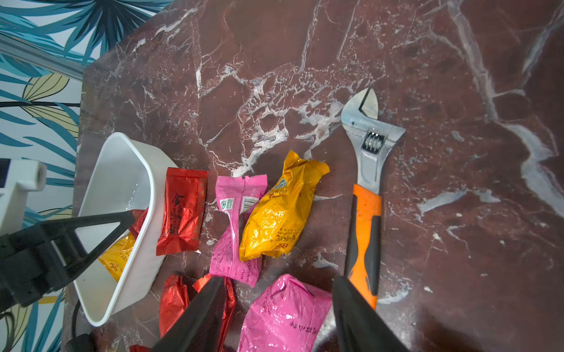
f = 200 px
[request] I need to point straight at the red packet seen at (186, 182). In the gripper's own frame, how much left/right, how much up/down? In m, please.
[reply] You'd move 0.123m left and 0.042m down.
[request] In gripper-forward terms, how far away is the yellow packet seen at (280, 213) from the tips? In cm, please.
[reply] 7.3cm along the approach axis.
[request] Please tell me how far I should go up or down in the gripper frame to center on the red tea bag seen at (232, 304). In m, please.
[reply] Move the gripper 0.153m down.
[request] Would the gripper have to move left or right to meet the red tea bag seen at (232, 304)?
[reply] left
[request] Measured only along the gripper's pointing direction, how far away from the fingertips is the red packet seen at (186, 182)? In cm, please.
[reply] The red packet seen at (186, 182) is 17.0cm ahead.
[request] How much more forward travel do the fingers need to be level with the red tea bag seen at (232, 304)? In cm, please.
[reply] Something like 8.6cm.
